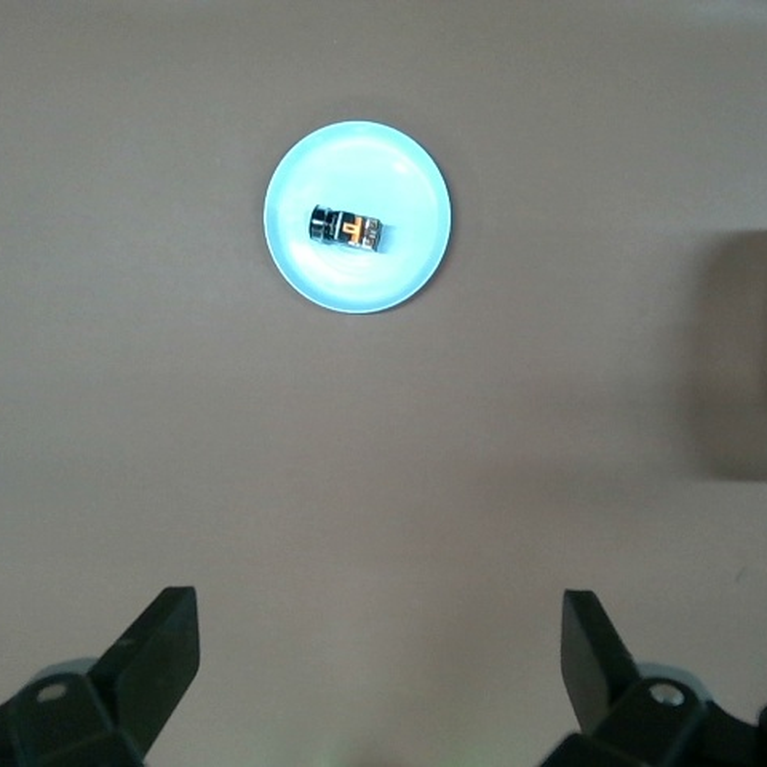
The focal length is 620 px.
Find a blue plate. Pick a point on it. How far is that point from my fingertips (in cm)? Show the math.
Where the fingertips would meet: pixel (380, 624), depth ≈ 16.4 cm
Blue plate: pixel (366, 168), depth ≈ 61.5 cm
Forward = object depth − fingertip depth = 61.5 − 16.4 = 45.1 cm
Right of the fingertips ≈ -4.2 cm
Down from the fingertips ≈ -28.3 cm
Straight-line distance = √(forward² + right² + down²) = √(45.1² + (-4.2)² + (-28.3)²) = 53.4 cm
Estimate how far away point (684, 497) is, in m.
0.650
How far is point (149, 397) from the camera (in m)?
0.655
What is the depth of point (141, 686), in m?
0.122
